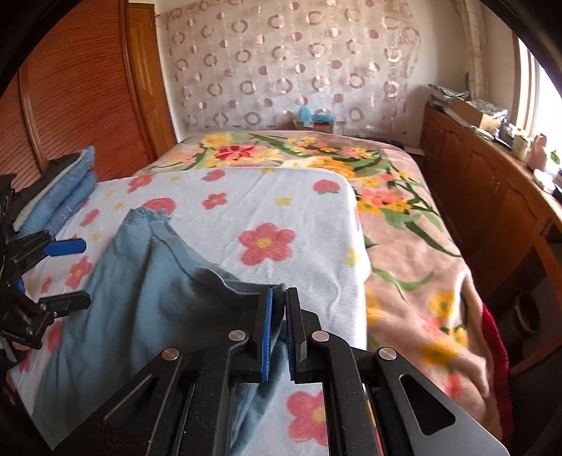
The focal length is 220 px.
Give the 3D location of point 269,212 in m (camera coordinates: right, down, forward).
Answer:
(-0.013, -0.032, 0.250)

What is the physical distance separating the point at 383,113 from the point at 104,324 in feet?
6.88

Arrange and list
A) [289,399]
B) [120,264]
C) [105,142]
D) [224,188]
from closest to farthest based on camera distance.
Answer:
[289,399], [120,264], [224,188], [105,142]

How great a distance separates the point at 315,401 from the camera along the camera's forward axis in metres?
0.11

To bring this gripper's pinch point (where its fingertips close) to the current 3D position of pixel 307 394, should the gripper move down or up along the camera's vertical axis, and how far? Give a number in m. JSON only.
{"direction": "down", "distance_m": 0.064}

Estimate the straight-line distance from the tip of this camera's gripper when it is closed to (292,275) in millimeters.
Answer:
58

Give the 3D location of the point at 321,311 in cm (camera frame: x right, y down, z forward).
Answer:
(3.2, 5.5, 15.9)

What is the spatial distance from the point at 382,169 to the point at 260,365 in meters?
1.02

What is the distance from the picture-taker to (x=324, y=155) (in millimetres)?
1023

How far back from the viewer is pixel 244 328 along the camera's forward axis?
8.7 centimetres

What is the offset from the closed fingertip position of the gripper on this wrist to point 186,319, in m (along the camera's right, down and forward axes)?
(-0.071, 0.023, 0.016)

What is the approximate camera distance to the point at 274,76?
4.920ft

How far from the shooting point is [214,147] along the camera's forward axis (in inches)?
47.20

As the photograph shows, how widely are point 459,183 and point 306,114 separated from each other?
133.6 centimetres

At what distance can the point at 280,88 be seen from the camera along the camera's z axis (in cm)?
157.8

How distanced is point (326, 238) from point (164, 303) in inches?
6.35

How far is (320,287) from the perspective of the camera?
17.6cm

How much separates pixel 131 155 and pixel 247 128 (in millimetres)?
1211

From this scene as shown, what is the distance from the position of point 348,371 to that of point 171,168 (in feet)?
4.02

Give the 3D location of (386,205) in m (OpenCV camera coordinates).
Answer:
(0.367, -0.119, 0.689)

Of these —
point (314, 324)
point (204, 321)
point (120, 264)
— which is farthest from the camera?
point (120, 264)

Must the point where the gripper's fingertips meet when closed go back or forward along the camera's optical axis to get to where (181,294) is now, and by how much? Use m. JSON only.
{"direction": "forward", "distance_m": 0.028}

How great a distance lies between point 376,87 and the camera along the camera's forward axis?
4.493 ft

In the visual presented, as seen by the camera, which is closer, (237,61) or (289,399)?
(289,399)

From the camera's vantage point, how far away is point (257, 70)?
1.47 meters

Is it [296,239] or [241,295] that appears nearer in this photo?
[241,295]

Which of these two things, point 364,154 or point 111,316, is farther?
point 364,154
